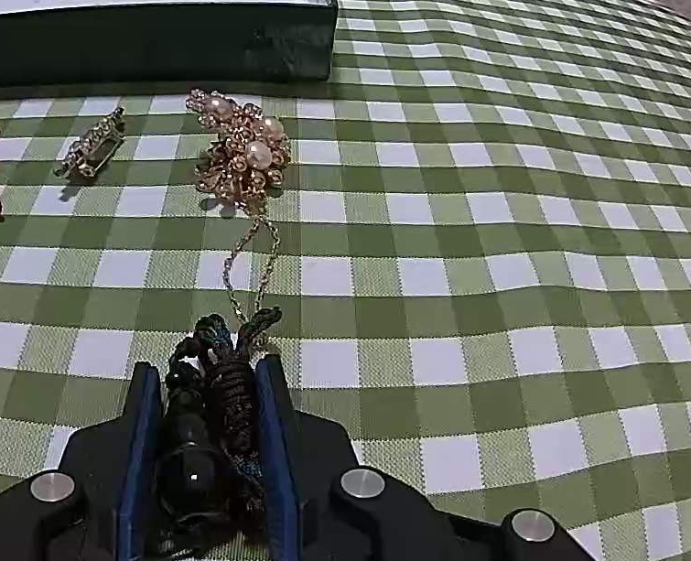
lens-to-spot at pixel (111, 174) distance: 17.4 cm
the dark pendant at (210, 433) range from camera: 11.2 cm
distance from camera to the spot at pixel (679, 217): 20.4 cm
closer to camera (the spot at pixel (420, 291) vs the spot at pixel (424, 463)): the spot at pixel (424, 463)
